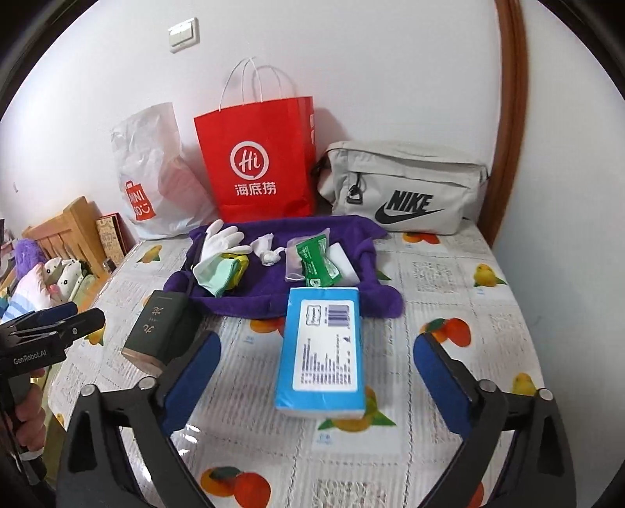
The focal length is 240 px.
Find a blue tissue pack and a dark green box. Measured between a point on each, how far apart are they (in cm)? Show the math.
Blue tissue pack: pixel (324, 344), depth ≈ 25.0 cm
Dark green box: pixel (158, 330), depth ≈ 26.1 cm
Difference across the image ≈ 22.1 cm
Depth difference = 26.1 − 25.0 = 1.1 cm
Total distance = √(difference across the image² + depth difference²) = √(22.1² + 1.1²) = 22.1 cm
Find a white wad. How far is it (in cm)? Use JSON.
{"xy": [267, 254], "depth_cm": 42.3}
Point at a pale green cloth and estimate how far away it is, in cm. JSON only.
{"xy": [218, 276], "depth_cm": 36.3}
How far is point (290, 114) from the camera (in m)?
0.374
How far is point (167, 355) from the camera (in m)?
0.251
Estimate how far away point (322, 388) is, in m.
0.214
